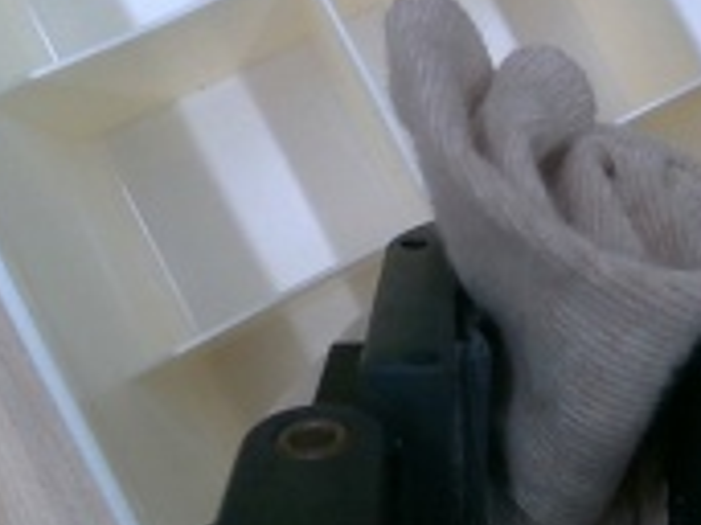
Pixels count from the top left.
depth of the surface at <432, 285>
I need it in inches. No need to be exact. 3 in
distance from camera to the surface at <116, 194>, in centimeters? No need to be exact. 22 cm
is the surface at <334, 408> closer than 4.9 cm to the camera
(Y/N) N
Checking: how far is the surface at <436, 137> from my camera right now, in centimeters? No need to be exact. 8 cm
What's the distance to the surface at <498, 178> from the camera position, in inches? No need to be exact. 3 in
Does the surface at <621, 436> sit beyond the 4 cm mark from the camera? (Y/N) Y
